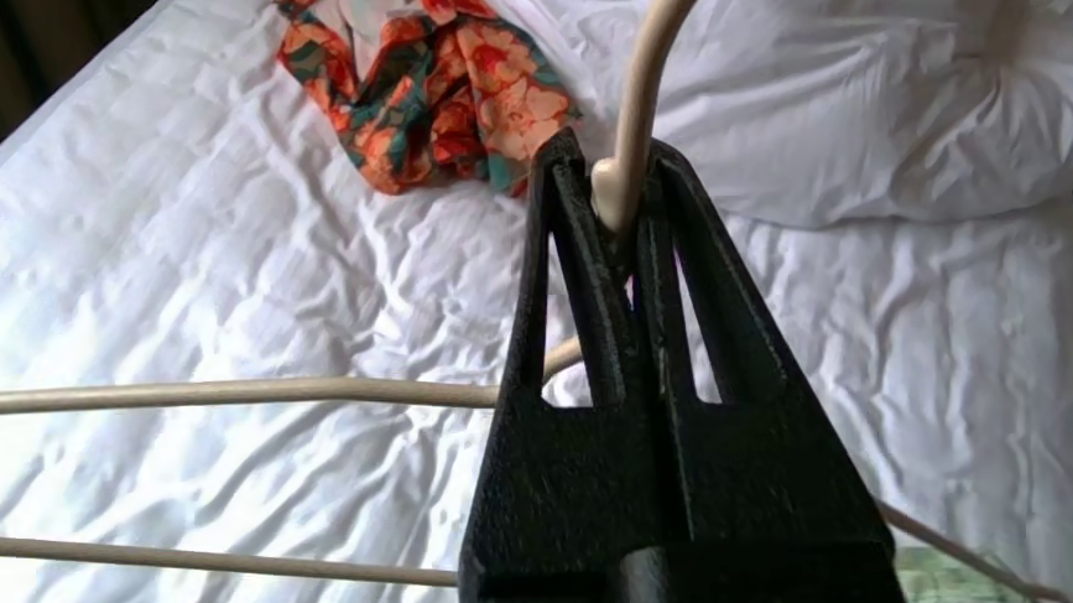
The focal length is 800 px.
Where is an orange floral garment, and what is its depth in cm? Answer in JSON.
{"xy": [454, 109], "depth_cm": 84.3}
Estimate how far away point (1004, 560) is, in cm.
68.7
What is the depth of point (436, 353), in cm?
76.1
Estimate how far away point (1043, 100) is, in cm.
90.9
